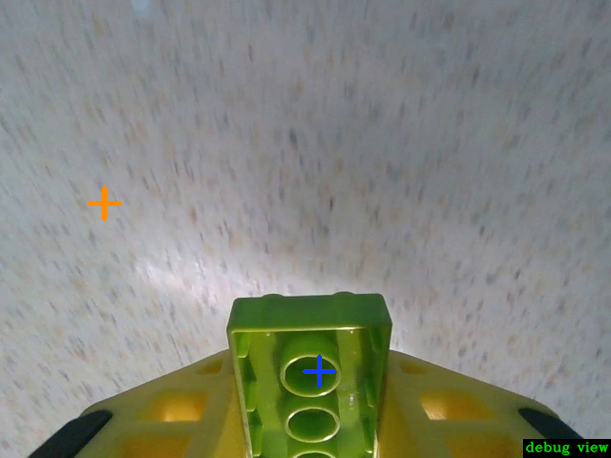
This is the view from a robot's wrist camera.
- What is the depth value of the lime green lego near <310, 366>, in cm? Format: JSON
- {"result_cm": 8.3}
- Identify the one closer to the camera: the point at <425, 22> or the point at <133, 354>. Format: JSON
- {"result": "point at <425, 22>"}
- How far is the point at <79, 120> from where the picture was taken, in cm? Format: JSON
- {"result_cm": 14.7}
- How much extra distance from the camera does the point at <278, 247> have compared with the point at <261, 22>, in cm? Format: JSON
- {"result_cm": 2.2}
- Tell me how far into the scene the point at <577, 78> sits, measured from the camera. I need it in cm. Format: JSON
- {"result_cm": 12.9}
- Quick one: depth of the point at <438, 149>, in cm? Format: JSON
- {"result_cm": 13.9}
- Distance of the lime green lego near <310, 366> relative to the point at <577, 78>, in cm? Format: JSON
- {"result_cm": 13.4}
